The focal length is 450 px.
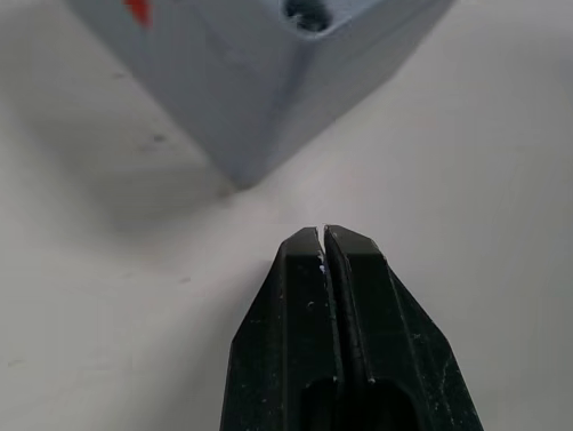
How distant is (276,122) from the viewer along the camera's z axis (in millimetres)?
84

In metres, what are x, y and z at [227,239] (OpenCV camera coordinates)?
(-0.014, 0.006, 0.110)

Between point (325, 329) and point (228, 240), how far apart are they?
0.168ft

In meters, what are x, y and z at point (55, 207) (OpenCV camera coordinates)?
(-0.053, -0.002, 0.102)

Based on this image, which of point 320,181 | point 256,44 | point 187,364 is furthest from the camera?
point 320,181

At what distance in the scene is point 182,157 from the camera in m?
0.11

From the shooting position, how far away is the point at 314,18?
0.07 metres

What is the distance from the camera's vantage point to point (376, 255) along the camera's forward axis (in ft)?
0.26

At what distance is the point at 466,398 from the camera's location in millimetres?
59

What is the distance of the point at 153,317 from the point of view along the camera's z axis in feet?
0.33

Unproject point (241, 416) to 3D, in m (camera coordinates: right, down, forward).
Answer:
(-0.006, 0.026, 0.057)

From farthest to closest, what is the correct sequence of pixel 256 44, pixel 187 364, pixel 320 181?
pixel 320 181 > pixel 187 364 > pixel 256 44

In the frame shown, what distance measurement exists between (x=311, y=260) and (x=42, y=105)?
7.9 cm

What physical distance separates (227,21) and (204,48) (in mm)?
12

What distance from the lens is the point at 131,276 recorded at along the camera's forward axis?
0.10 m

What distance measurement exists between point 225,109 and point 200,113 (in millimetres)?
13

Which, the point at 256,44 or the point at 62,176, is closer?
the point at 256,44

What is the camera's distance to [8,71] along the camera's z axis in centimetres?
10.8

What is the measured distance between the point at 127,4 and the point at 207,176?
0.141 ft

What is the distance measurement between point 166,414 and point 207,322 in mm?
21

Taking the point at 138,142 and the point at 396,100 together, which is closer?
the point at 138,142

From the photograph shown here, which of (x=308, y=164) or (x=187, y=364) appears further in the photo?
(x=308, y=164)

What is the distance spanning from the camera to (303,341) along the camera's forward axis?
0.06 meters
